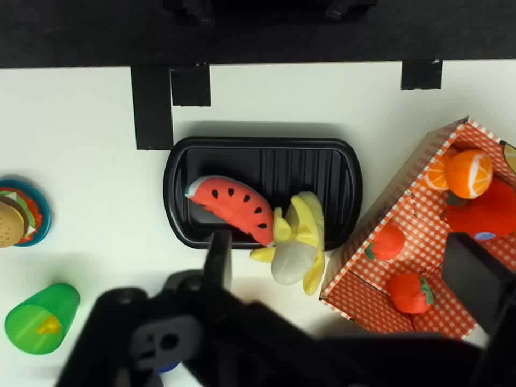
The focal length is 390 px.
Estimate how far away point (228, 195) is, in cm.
49.3
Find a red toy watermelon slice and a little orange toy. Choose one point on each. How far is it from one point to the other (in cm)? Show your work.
Red toy watermelon slice: pixel (237, 205), depth ≈ 49.8 cm
Little orange toy: pixel (409, 291), depth ≈ 51.5 cm
Gap in the image plane ≈ 25.1 cm
Depth gap = 51.5 − 49.8 = 1.7 cm
Distance = √(gap in the image plane² + depth gap²) = √(25.1² + 1.7²) = 25.2 cm
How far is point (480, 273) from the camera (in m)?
0.131
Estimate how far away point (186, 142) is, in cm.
49.6
